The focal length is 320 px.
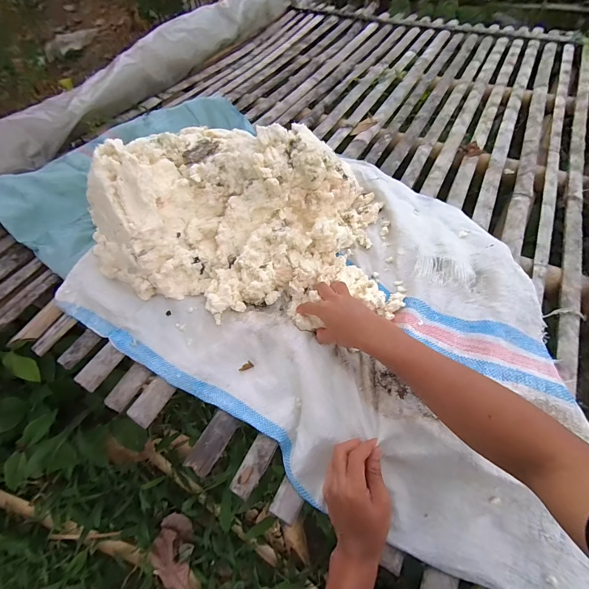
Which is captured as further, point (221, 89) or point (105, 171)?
point (221, 89)

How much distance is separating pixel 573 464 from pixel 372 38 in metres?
1.627

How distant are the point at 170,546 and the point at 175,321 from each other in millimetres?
930

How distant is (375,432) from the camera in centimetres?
46.1

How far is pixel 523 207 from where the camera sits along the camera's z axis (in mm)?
746

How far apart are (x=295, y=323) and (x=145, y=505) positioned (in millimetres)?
1017

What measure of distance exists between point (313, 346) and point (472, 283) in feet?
1.040

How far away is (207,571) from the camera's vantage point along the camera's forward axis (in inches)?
41.51

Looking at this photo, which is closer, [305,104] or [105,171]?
[105,171]

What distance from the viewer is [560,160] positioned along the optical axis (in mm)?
833

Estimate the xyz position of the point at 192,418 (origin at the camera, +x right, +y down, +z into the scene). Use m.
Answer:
(-0.382, 0.463, 1.205)

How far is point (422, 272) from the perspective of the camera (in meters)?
0.620

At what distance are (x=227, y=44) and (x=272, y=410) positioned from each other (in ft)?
4.718

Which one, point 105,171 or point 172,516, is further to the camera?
point 172,516

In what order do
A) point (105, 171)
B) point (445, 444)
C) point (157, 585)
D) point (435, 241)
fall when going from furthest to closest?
point (157, 585) > point (435, 241) > point (105, 171) > point (445, 444)

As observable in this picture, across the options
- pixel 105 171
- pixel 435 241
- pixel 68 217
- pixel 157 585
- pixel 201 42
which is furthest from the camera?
pixel 201 42

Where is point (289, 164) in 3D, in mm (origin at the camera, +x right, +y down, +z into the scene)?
(-10, -251, 622)

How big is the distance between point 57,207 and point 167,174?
32.8 cm

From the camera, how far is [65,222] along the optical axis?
2.468 feet

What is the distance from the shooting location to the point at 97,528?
1.084 meters

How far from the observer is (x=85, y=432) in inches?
44.42

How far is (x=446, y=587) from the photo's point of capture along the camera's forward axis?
388 millimetres

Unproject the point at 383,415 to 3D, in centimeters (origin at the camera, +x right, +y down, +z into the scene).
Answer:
(12.8, 17.6, 46.6)
